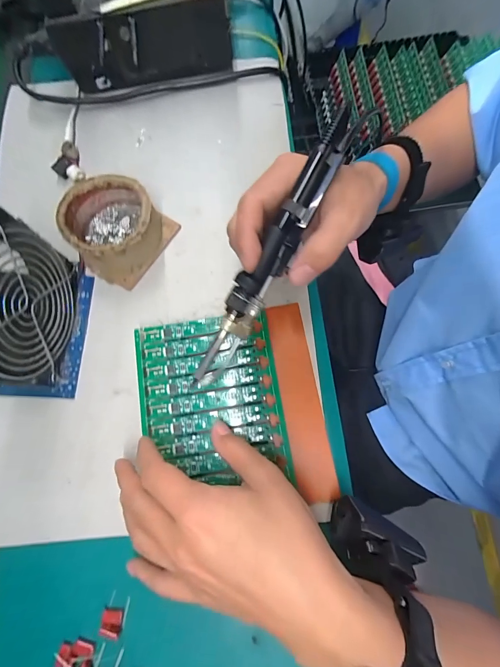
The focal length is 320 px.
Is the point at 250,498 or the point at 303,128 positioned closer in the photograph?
the point at 250,498

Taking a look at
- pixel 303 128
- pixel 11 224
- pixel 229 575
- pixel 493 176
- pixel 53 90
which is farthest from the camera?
pixel 303 128

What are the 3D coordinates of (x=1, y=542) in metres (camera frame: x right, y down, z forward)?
(-0.203, 0.170, 0.260)

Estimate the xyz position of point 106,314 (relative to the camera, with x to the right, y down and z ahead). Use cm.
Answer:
(-14.1, -1.9, 31.3)

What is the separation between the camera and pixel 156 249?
1.012 feet

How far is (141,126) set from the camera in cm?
35.7

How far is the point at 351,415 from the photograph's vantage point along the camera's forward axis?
497mm

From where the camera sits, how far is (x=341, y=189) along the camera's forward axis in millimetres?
215

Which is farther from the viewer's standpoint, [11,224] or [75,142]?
[75,142]

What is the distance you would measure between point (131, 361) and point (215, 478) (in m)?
0.131

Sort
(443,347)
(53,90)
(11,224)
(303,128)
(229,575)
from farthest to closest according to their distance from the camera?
(303,128)
(53,90)
(443,347)
(11,224)
(229,575)

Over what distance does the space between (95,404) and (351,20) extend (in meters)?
1.045

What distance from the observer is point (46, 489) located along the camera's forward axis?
0.274 meters

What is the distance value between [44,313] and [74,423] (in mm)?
102

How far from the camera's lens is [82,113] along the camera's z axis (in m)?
0.354

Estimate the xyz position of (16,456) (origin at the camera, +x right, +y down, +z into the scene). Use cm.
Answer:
(-20.4, 10.8, 27.9)

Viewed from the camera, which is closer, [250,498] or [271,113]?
[250,498]

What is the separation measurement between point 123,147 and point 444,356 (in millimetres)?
422

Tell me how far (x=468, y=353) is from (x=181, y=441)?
29.1 cm

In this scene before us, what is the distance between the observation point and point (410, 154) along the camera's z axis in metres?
0.276

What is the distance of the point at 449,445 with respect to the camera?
0.371 meters

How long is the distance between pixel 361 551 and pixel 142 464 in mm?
166

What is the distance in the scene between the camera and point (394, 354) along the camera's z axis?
15.72 inches
